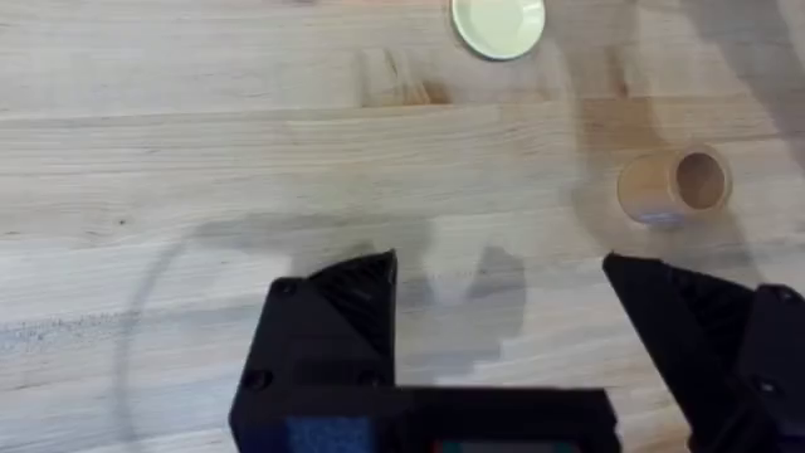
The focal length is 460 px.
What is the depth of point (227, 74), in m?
0.34
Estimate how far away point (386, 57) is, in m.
0.36
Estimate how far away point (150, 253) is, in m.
0.33
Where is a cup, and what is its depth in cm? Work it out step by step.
Pixel: (673, 188)
Endpoints: (666, 151), (679, 221)
Span in pixels = sqrt((679 - 666)^2 + (221 - 151)^2) = 71 px
Real span: about 5.5 cm
Distance from the camera = focal length * real span / span in pixels = 460 * 5.5 / 71 = 35.6 cm
